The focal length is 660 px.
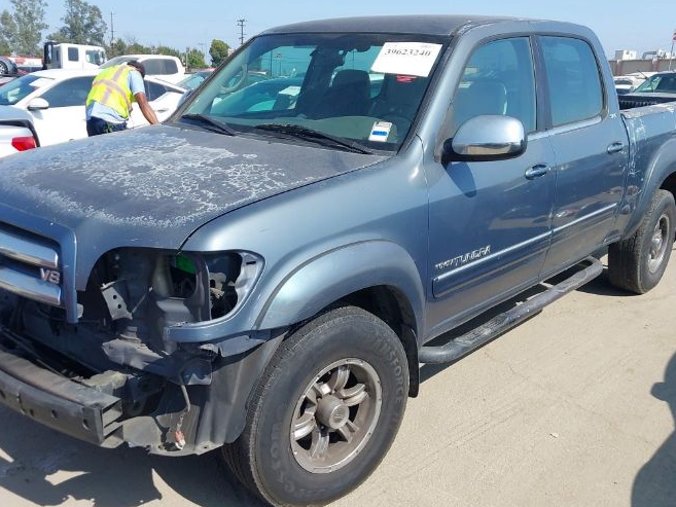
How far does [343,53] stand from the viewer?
3591 millimetres

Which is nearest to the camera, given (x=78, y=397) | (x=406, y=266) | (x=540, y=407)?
(x=78, y=397)

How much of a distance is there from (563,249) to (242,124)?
2126 millimetres

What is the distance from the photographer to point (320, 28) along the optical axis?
12.7 feet

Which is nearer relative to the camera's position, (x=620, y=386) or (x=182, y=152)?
(x=182, y=152)

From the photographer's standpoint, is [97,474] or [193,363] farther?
[97,474]

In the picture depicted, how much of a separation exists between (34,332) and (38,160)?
0.80 metres

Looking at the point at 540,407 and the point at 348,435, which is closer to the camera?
the point at 348,435

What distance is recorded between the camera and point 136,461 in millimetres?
3123

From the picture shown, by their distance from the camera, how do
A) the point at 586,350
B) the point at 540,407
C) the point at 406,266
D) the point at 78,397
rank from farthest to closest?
1. the point at 586,350
2. the point at 540,407
3. the point at 406,266
4. the point at 78,397

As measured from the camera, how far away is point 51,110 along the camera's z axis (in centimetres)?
846

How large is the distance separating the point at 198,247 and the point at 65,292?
545 millimetres

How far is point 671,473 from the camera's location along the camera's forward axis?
322 cm

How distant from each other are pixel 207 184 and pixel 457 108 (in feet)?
4.44

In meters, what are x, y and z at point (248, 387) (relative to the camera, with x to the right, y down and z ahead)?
(-0.33, 0.49, 2.41)

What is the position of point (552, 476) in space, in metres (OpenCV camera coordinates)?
(1.01, 1.05, 3.15)

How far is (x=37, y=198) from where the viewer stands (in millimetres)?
2586

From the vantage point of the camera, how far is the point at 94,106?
6.93 m

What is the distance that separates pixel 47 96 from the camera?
881cm

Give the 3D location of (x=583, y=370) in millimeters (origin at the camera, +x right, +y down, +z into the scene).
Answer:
(1551, 740, 4214)

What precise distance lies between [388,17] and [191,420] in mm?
2563

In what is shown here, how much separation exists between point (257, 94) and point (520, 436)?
2376 millimetres

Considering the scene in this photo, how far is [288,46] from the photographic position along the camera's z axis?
393 centimetres
